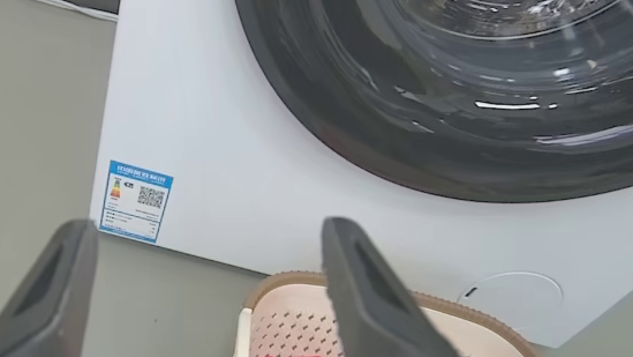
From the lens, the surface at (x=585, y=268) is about 69cm away.
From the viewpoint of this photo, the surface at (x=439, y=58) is 52cm away.
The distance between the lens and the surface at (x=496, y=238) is 65cm.
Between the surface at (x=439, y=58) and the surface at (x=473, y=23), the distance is 4cm.
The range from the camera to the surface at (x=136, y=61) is 51cm.
